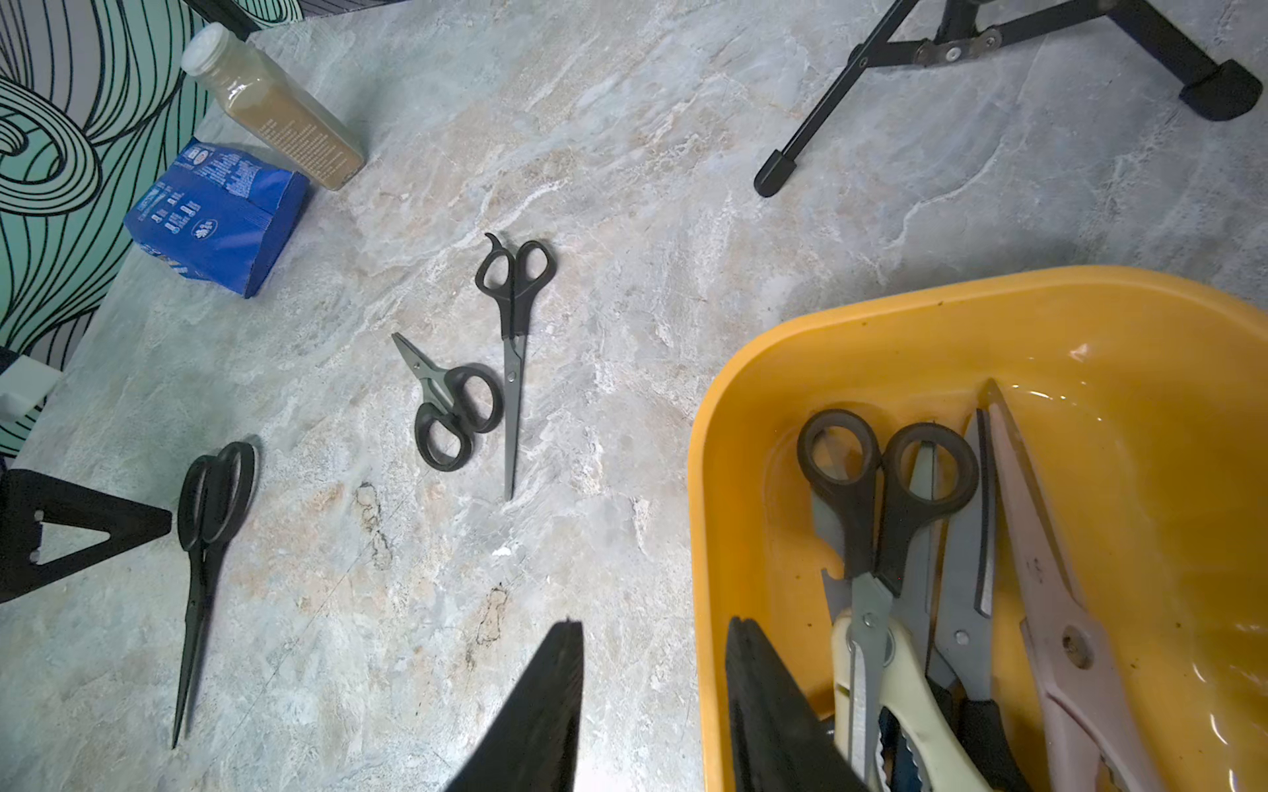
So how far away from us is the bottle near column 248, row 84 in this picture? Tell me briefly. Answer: Roughly 31 centimetres.
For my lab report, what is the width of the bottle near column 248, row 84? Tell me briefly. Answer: Best guess: 5 centimetres.
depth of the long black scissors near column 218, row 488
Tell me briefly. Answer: About 31 centimetres from the camera.
